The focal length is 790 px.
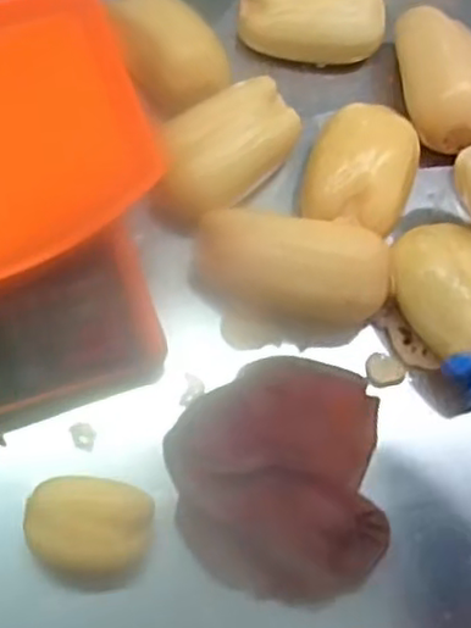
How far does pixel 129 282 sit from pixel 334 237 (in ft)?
0.515

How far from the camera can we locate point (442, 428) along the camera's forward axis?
2.197ft

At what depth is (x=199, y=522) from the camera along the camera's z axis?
54.7 cm

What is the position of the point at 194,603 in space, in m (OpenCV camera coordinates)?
(-0.029, 0.198, 0.566)

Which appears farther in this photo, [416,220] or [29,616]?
[416,220]

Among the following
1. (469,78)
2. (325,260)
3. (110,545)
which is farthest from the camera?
(469,78)

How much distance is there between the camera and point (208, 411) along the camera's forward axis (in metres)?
0.572

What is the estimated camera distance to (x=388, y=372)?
62.7 centimetres

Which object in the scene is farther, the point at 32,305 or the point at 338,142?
the point at 338,142

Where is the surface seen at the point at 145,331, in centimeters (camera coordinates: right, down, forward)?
(-6.4, 1.2, 56.6)

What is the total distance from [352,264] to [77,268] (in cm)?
19.9

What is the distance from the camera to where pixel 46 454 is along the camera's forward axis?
571 millimetres

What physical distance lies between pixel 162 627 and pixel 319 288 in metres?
0.257

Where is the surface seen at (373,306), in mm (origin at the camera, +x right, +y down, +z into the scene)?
(103, -6, 605)

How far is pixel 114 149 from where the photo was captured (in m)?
0.526

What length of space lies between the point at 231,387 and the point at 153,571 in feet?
0.451

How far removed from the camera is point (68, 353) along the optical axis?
560mm

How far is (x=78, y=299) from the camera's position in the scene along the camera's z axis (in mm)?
549

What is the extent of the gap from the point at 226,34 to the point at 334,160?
0.197 metres

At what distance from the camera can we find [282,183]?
27.33 inches

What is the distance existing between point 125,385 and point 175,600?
15.0 cm

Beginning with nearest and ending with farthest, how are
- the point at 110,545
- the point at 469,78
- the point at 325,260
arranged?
the point at 110,545
the point at 325,260
the point at 469,78

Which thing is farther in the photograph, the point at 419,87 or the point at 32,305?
the point at 419,87
